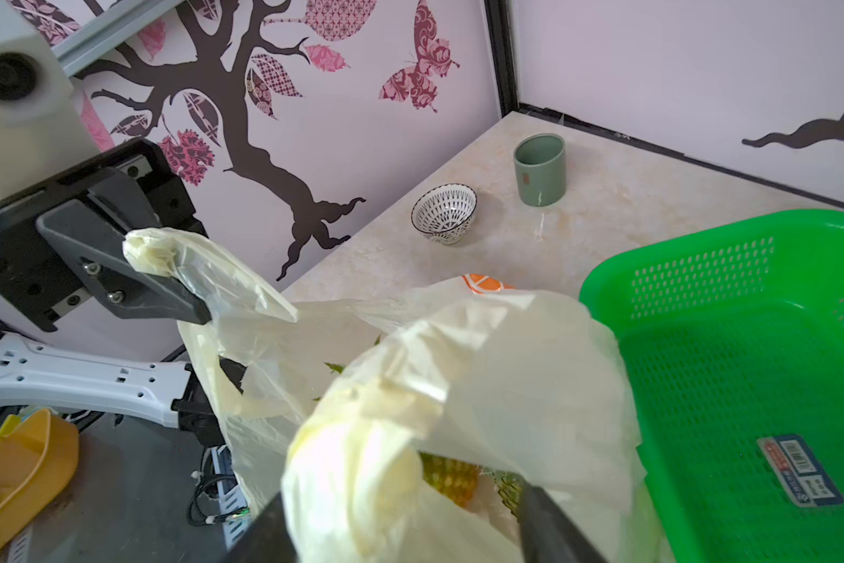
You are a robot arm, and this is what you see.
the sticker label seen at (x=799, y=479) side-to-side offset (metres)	0.34 to the right
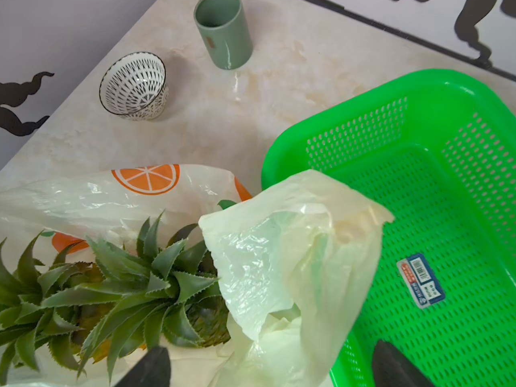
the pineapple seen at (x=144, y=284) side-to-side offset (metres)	0.09 to the left
